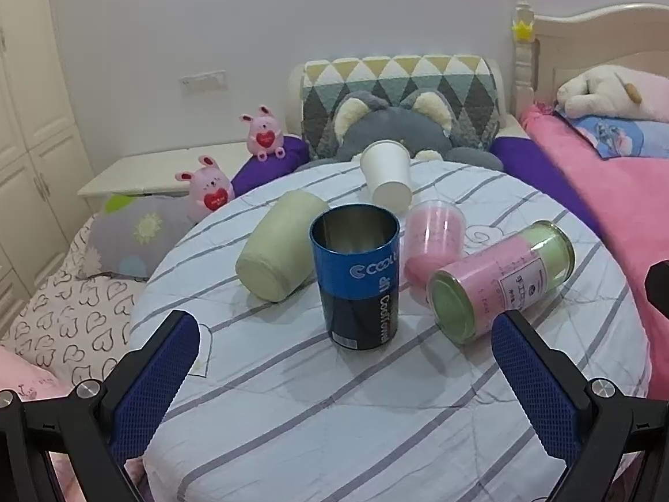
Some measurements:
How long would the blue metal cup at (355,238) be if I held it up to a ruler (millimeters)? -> 118 mm.
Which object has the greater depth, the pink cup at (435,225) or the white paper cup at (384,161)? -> The white paper cup.
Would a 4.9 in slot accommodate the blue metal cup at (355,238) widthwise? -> Yes.
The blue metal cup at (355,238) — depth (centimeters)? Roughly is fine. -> 28 cm.
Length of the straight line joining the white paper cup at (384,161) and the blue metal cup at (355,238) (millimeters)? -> 198 mm.
